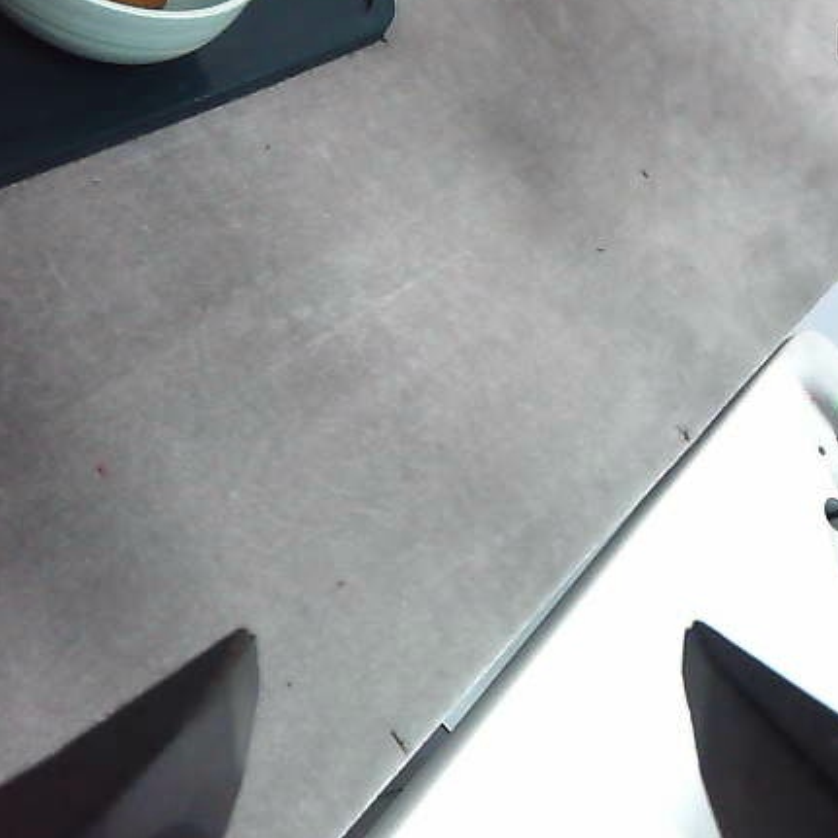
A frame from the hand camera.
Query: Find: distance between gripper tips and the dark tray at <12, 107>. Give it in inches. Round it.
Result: The dark tray at <12, 107> is 12 inches away.
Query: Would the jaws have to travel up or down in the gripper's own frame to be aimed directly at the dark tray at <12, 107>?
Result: Move the gripper up.
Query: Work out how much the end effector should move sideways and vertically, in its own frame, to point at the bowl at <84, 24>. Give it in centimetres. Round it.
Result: Shift 13 centimetres left and 10 centimetres up.
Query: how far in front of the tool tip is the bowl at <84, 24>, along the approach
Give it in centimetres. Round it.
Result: I'd say 23 centimetres.
